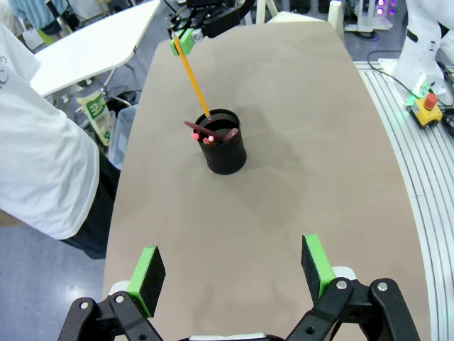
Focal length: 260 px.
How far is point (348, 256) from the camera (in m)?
0.388
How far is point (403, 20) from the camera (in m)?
2.122
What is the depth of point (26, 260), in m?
1.582
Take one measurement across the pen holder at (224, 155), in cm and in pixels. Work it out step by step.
True size: about 12.5 cm
Edges: (210, 111), (235, 171)
Size in pixels = sqrt((235 - 210)^2 + (171 - 111)^2) = 65 px
